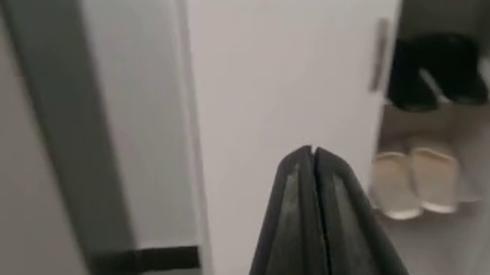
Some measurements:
Treated as a south-up map, would the white slipper lie to the south of the slim metal handle?
No.
Reading the picture upward from its lower edge, which comes last, the slim metal handle or the white slipper?
The slim metal handle.
Would tapping the slim metal handle from the right move it closer to the middle of the image?
Yes.
If they were exactly equal in size, which would fill less of the frame: the slim metal handle or the white slipper?
The white slipper.
